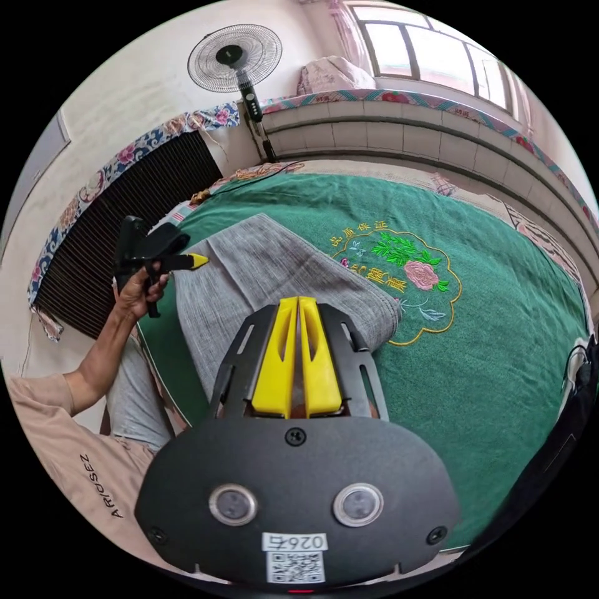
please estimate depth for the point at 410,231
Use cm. 47.2 cm
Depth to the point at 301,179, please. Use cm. 77.9 cm
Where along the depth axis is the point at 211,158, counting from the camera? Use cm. 117.1 cm
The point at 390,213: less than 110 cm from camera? Yes
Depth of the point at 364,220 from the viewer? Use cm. 54.3 cm
